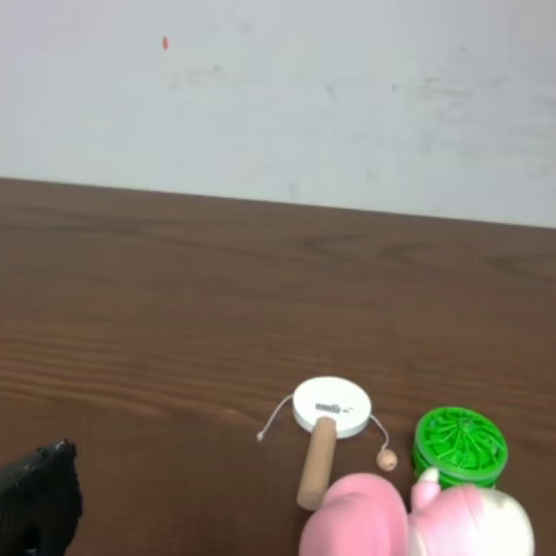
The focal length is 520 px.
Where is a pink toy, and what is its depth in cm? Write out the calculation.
Location: (462, 534)
Edge pixels: (309, 520), (528, 520)
Apparent size = 528 - 309 = 219 px
Physical size ≈ 9.9 cm
Depth = focal length × physical size / apparent size = 520 × 9.9 / 219 = 23.5 cm
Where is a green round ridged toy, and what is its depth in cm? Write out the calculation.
Location: (459, 438)
Edge pixels: (415, 446), (505, 446)
Apparent size = 505 - 415 = 90 px
Physical size ≈ 5.2 cm
Depth = focal length × physical size / apparent size = 520 × 5.2 / 90 = 30.0 cm
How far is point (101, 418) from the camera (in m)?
0.319
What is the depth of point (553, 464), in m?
0.312
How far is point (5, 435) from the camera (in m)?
0.302
